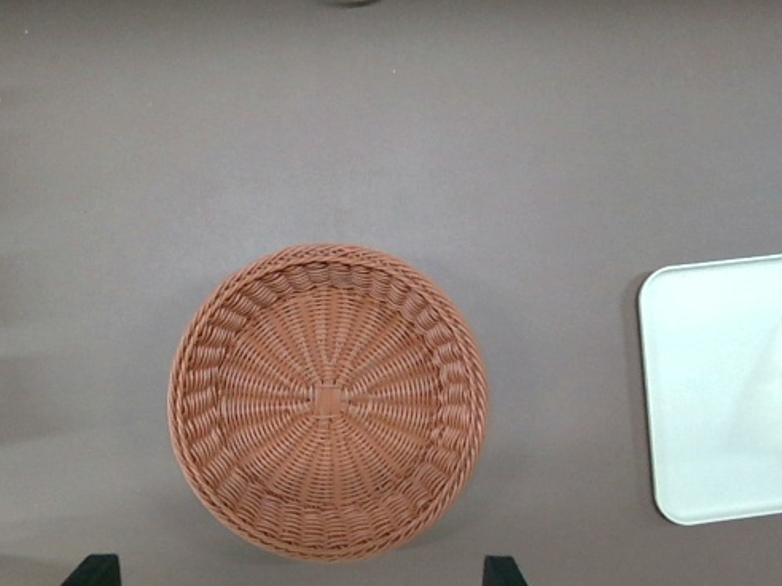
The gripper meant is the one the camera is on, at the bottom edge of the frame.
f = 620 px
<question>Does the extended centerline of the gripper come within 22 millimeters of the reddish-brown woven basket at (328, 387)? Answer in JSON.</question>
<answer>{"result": false}</answer>
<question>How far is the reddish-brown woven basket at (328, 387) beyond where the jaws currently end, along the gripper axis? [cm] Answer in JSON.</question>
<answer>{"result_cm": 44.3}</answer>
